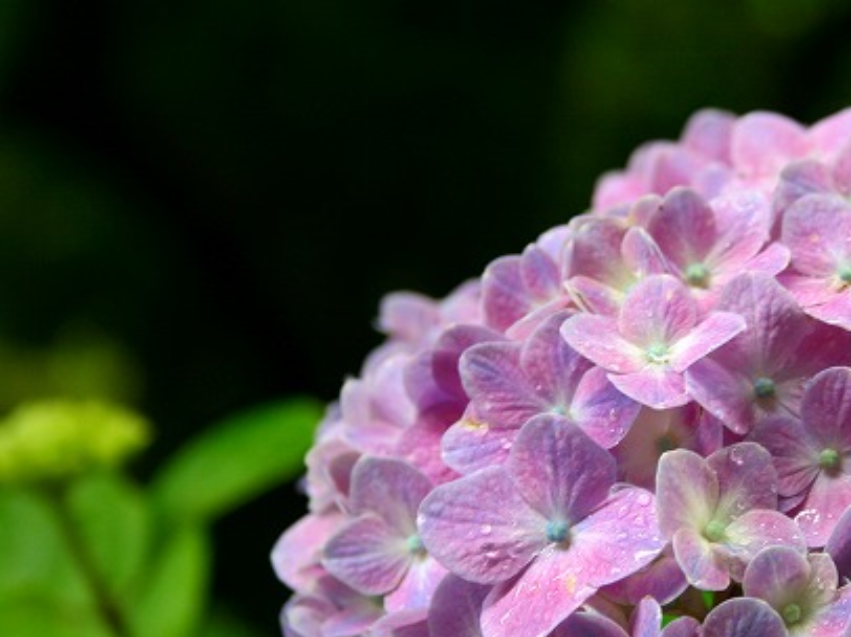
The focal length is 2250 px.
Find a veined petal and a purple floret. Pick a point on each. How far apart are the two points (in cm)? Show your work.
Veined petal: at (481, 526), depth ≈ 31.9 cm
Purple floret: at (539, 531), depth ≈ 31.8 cm
Gap in the image plane ≈ 0.8 cm
Depth gap = 31.9 − 31.8 = 0.1 cm
Straight-line distance = √(gap in the image plane² + depth gap²) = √(0.8² + 0.1²) = 0.8 cm
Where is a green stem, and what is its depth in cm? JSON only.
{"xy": [114, 623], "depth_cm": 47.4}
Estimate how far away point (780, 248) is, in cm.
34.1
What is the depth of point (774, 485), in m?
0.319
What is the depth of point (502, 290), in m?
0.350
